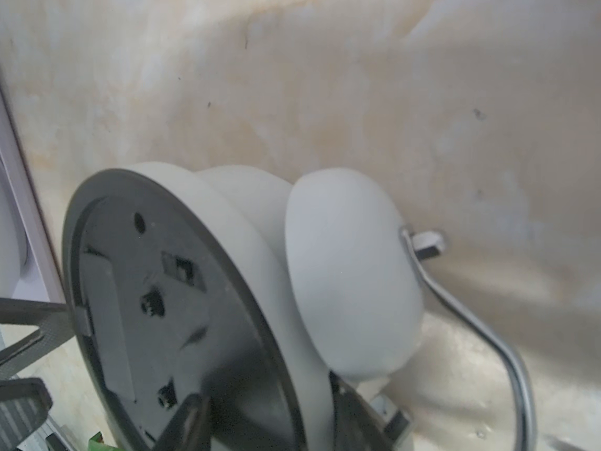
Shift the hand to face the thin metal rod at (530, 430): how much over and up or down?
6.6 cm to the right and 1.0 cm down
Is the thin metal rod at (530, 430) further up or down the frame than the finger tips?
down
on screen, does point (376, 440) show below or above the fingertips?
below
